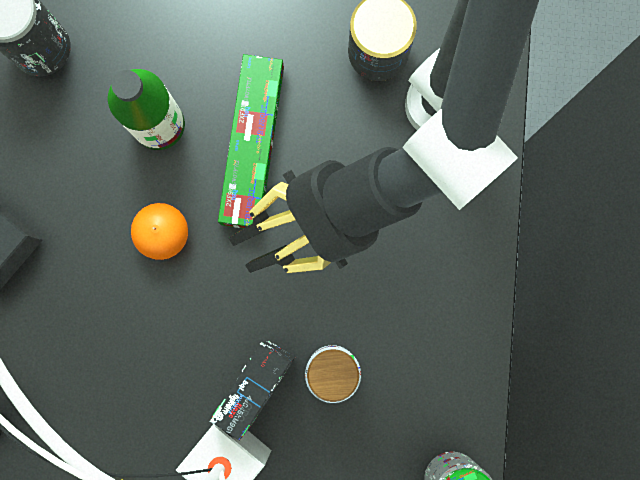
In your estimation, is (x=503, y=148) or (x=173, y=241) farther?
(x=173, y=241)

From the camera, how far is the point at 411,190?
777 millimetres

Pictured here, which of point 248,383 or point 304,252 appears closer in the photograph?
point 248,383

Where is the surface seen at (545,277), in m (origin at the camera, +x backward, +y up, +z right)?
(-1.795, -0.068, 0.411)

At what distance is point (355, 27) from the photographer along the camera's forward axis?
1.092m

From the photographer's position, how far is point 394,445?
1.159m

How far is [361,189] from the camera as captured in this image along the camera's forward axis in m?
0.800

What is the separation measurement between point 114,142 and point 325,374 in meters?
0.394

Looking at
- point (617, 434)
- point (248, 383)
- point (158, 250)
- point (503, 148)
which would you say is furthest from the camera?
point (617, 434)

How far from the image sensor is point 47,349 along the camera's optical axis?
3.844 feet

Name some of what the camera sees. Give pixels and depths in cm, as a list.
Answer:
- can [381,38]: 109.1 cm
- bottle [146,108]: 103.7 cm

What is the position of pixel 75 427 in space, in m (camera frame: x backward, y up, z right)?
(-1.163, -0.222, -0.289)

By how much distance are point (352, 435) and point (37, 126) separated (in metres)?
0.532

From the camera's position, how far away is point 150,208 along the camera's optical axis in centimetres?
113.5

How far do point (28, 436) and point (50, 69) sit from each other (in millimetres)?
437

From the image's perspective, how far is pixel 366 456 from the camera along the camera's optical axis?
1.158 meters

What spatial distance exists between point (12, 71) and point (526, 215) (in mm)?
1151

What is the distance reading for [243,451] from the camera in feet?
3.369
